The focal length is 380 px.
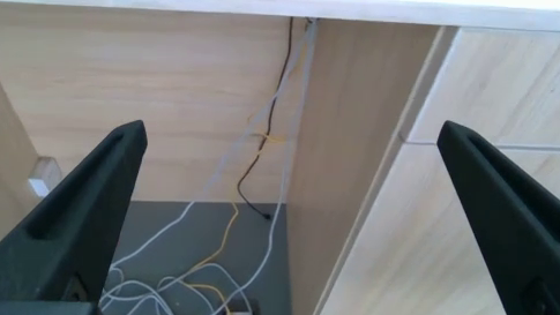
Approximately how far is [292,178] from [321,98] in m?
0.378

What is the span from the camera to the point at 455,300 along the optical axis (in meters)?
0.702

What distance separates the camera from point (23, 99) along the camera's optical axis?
90.1cm

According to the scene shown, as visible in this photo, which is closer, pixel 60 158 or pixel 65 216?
pixel 65 216

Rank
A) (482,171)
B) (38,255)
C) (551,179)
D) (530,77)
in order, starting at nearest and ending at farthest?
(38,255) < (482,171) < (530,77) < (551,179)

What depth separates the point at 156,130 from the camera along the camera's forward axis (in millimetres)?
999

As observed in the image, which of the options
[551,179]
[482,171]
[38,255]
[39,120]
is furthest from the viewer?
[39,120]

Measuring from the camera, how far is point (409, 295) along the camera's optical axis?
2.203 ft

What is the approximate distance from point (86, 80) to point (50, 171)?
1.127 ft

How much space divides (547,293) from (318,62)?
28.48 inches

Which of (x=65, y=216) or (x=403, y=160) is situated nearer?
(x=65, y=216)

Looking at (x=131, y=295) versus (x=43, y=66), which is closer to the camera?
(x=43, y=66)

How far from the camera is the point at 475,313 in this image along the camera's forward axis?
752mm

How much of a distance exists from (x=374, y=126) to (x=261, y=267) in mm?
761

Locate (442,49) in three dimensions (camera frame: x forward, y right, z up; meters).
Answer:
(0.334, 0.142, 0.095)

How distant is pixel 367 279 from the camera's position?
0.619 m

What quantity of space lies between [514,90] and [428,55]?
108 millimetres

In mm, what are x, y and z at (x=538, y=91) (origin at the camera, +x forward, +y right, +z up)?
(383, 257, 66)

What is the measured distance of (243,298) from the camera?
3.503 feet

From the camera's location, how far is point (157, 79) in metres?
0.870

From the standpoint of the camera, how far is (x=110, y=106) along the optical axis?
0.926 meters

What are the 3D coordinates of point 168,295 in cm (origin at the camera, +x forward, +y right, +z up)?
(105.0, -31.1, -38.4)

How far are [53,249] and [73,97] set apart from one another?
96.1cm
